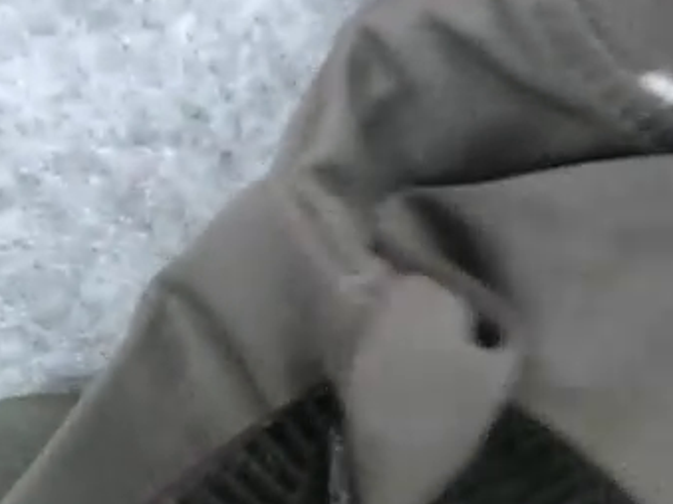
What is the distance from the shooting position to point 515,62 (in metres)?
0.102

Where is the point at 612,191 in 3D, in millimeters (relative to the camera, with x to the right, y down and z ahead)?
(34, -7, 109)

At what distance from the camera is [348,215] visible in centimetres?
11.3

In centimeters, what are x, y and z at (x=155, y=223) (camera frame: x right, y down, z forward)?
(-2.4, -0.4, 12.3)

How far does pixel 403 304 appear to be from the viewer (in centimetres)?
11.3

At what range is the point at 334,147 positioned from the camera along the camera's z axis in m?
0.110

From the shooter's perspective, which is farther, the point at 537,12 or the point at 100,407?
the point at 100,407

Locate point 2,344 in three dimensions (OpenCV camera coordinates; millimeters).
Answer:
(-47, 13, 134)

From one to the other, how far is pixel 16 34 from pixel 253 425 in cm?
5.5

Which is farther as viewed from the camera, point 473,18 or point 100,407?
point 100,407

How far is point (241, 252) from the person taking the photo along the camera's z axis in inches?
4.65

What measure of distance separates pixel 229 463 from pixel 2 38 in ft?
0.189

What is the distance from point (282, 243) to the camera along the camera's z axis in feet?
0.377

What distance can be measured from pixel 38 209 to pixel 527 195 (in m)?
0.065

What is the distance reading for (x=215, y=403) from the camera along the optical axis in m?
0.125

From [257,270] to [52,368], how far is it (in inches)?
1.46

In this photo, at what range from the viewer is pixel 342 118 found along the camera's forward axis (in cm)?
10.9

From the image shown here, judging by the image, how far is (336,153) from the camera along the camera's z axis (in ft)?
0.361

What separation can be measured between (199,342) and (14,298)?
0.093ft
